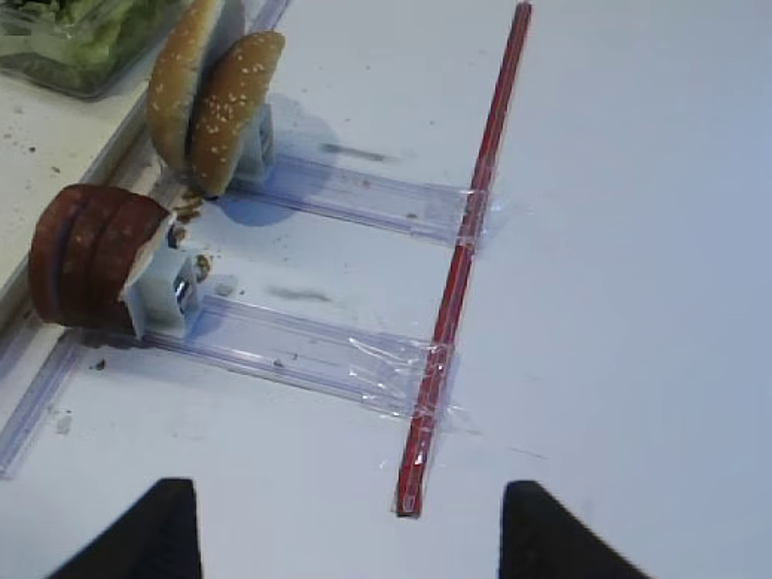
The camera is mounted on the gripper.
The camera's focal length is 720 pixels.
Q1. What is the remaining forward travel for the fingers to reach the red strip near (466, 253)? Tell me briefly.
A1. 10.7 inches from the fingertips.

Q2. what's the side-to-side gap from the fingers to the red strip near (466, 253)
Reply in plain English.
A2. Roughly 2.5 inches to the right for the red strip near (466, 253).

